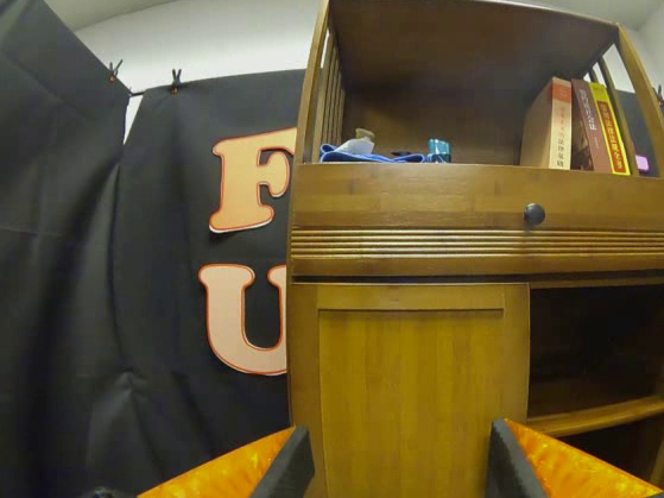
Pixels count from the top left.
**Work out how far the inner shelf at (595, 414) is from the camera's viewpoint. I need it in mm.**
393 mm

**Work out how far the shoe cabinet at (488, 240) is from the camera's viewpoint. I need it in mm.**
404 mm

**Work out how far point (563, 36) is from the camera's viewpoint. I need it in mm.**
568 mm

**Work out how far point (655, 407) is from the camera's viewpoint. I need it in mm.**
344 mm

